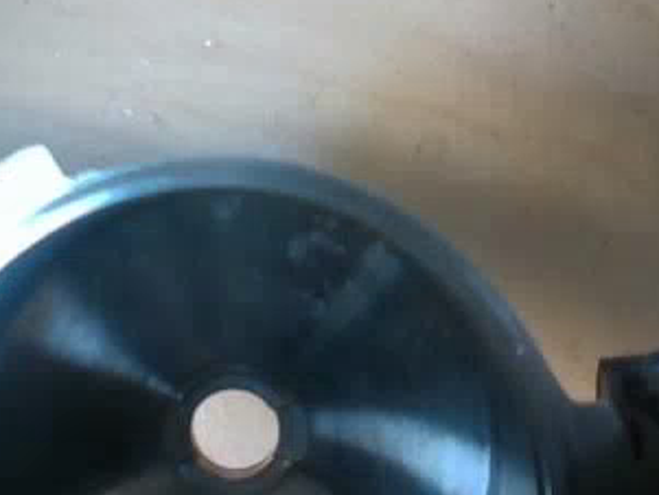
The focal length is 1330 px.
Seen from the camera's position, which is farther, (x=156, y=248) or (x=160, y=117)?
(x=160, y=117)

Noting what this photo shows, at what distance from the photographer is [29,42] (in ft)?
0.834

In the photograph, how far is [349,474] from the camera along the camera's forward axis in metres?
0.138

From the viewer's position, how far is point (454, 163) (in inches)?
9.69

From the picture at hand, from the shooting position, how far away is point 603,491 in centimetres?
11.2

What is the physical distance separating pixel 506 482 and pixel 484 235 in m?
0.129

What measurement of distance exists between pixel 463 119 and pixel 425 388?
0.122 m

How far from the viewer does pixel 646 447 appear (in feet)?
0.357

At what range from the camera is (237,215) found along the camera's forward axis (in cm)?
12.0

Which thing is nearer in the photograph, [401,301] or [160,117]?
[401,301]

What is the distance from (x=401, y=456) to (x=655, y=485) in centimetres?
3.2

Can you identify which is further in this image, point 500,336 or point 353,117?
point 353,117

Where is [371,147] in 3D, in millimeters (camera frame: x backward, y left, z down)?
(-248, -8, -18)

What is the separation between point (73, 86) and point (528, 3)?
0.284 ft

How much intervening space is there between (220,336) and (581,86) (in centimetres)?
12.8

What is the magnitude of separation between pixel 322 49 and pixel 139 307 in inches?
5.09

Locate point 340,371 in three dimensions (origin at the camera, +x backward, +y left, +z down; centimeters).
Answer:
(-13.6, -0.1, 1.2)

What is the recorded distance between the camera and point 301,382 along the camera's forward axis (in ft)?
0.458

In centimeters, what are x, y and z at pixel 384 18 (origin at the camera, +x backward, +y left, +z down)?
(-24.6, -1.0, -4.2)

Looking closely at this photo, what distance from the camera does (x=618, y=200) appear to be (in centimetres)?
24.3

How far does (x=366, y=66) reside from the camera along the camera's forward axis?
0.247 m
